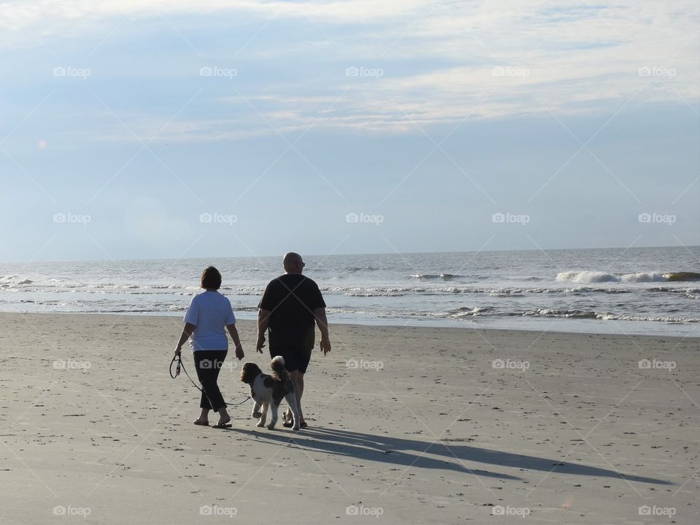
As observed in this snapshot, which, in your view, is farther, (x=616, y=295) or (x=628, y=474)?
(x=616, y=295)

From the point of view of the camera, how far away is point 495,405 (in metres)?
18.3

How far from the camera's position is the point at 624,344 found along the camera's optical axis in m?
32.3

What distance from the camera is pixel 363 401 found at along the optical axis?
736 inches

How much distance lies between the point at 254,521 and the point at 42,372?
1398 centimetres

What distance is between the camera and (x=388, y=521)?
937 centimetres

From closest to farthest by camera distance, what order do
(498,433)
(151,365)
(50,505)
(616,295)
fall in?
(50,505) → (498,433) → (151,365) → (616,295)

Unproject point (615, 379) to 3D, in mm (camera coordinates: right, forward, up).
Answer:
(4037, 22937, -1785)

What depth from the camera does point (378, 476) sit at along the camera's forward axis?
11.5 m

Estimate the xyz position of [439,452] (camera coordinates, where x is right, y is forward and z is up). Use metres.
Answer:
(0.79, 13.21, -1.66)

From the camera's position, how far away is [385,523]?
929 cm

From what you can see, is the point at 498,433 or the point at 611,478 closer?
the point at 611,478

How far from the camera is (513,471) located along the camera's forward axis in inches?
464

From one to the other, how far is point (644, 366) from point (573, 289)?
50.0 m

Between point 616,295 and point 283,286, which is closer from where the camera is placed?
point 283,286

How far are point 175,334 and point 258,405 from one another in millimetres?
21871

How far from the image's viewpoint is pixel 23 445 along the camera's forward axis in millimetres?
13087

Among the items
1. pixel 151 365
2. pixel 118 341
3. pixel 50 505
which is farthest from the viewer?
pixel 118 341

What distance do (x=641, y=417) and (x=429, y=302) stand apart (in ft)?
158

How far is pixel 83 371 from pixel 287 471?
39.9 ft

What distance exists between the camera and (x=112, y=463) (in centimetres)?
1200

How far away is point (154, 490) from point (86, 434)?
3869 mm

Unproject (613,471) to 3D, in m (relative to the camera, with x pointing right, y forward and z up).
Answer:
(2.08, 11.93, -1.66)
